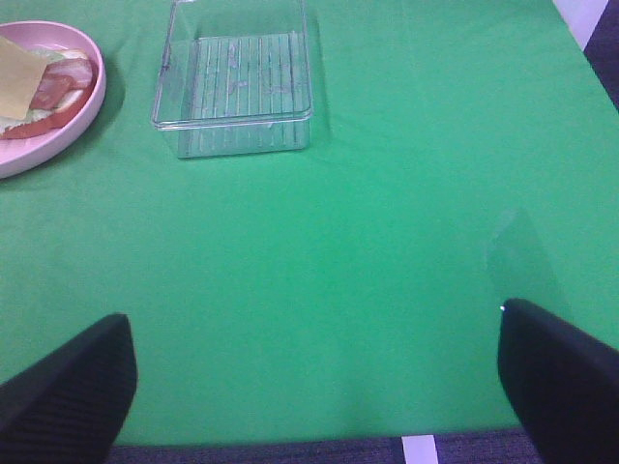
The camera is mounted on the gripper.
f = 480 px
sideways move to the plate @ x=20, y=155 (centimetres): left by 23.3
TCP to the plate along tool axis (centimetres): 29.9
